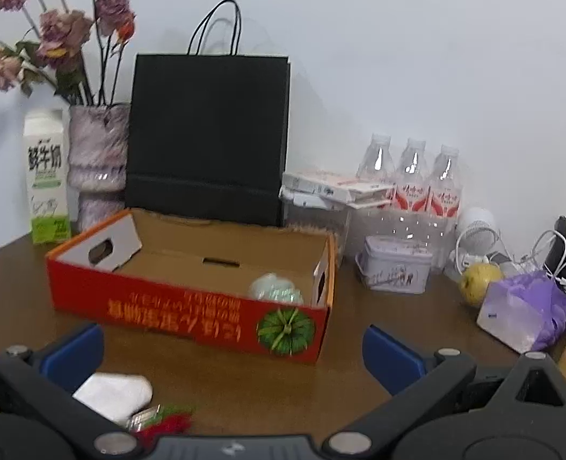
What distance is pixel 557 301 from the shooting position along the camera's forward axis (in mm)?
464

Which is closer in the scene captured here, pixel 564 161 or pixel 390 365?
pixel 390 365

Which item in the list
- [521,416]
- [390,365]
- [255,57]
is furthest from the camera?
[255,57]

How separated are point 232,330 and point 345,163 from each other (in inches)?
15.63

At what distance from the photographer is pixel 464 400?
0.266 feet

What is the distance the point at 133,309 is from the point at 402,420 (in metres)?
0.39

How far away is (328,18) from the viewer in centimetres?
61.5

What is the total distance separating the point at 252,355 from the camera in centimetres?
40.9

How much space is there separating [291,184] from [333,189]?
82 mm

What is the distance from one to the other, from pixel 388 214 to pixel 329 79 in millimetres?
250

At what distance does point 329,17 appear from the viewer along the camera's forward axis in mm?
614

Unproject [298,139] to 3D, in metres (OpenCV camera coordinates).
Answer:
(0.029, -0.158, 0.685)

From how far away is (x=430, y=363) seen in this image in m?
0.10

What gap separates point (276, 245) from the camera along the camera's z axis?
0.61 meters

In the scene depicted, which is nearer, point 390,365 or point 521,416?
point 521,416

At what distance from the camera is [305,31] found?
62.7 centimetres

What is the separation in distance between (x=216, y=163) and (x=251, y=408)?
379mm

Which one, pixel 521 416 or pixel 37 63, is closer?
pixel 521 416

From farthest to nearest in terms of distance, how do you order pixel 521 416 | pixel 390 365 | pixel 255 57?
pixel 255 57 → pixel 390 365 → pixel 521 416

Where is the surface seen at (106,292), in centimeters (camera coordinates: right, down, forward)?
(-19.3, 7.0, 40.6)

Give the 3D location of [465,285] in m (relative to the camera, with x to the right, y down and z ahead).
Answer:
(0.279, 0.082, 0.557)

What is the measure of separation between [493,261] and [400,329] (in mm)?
293

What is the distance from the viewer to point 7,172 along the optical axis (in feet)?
2.50
